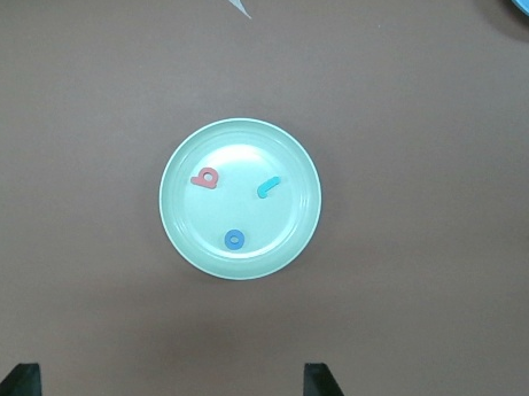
the green plate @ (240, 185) horizontal offset from tool tip (inches) = 2.3 to the right
TCP advance needed to reach the green plate (inches) = 15.9
the green plate height off gripper centerline, wrist view (inches) = 2.0 up
